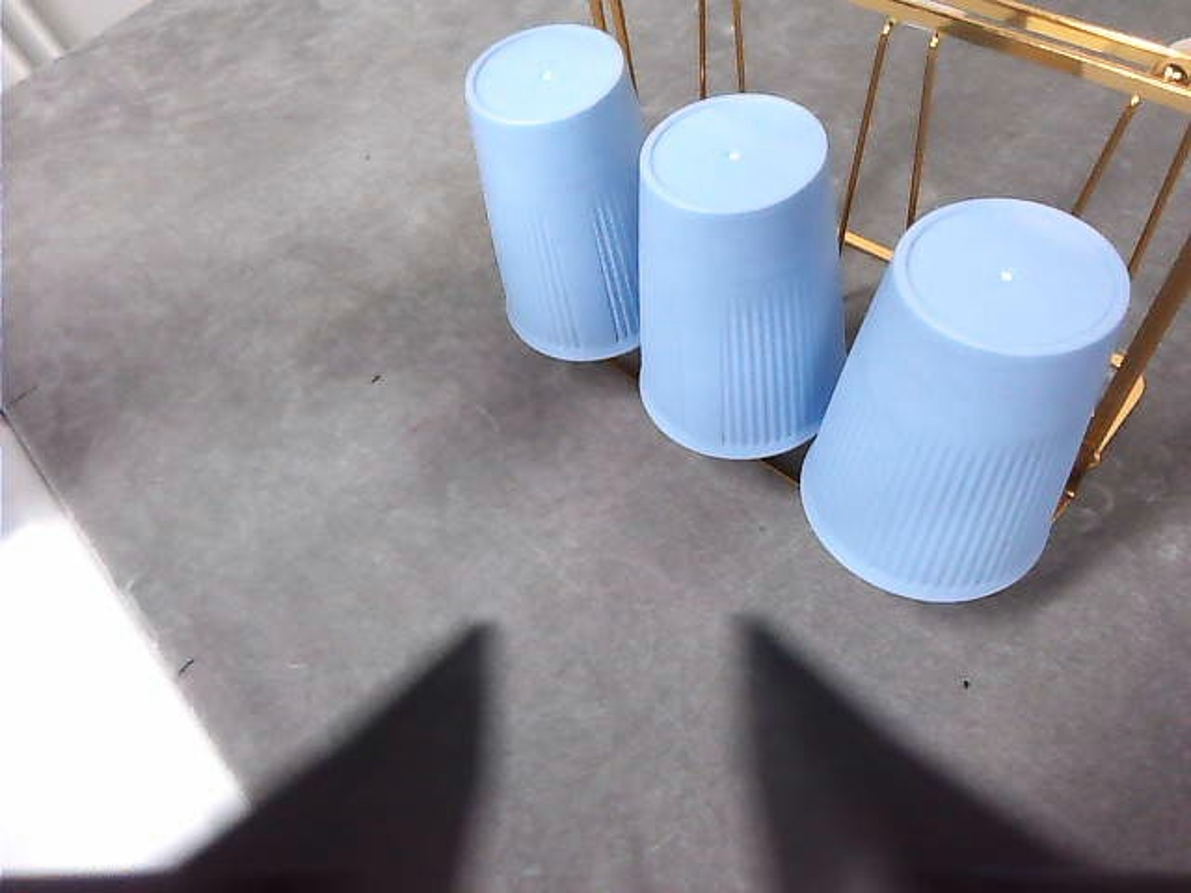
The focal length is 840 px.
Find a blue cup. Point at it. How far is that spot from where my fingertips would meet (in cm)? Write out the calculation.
Where the fingertips would meet: at (616, 645), depth ≈ 12.3 cm
Blue cup: at (940, 456), depth ≈ 20.8 cm
Forward = object depth − fingertip depth = 20.8 − 12.3 = 8.5 cm
Right of the fingertips ≈ 8.1 cm
Down from the fingertips ≈ -2.6 cm
Distance = √(forward² + right² + down²) = √(8.5² + 8.1² + (-2.6)²) = 12.0 cm
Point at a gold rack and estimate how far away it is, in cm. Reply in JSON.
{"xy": [1143, 69], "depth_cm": 21.6}
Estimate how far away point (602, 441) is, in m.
0.383
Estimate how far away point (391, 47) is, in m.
0.592
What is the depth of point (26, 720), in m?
0.362
